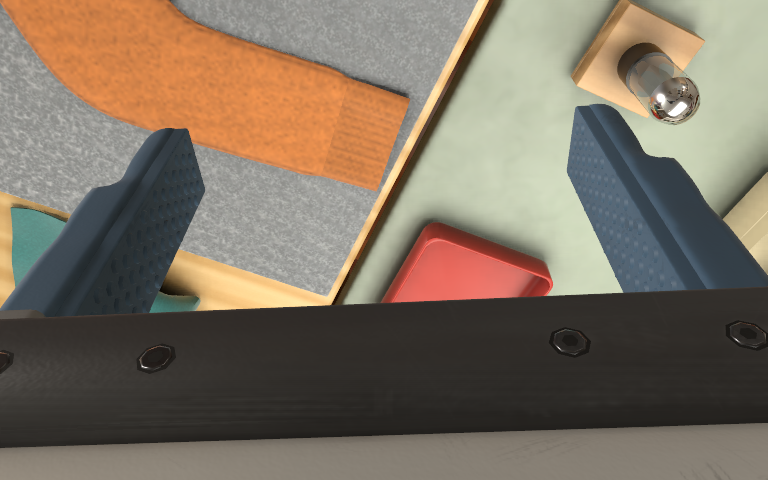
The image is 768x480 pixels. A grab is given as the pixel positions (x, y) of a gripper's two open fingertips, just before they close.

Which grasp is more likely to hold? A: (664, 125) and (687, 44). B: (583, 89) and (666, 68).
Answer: A

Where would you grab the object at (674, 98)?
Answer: [[622, 87], [700, 86]]

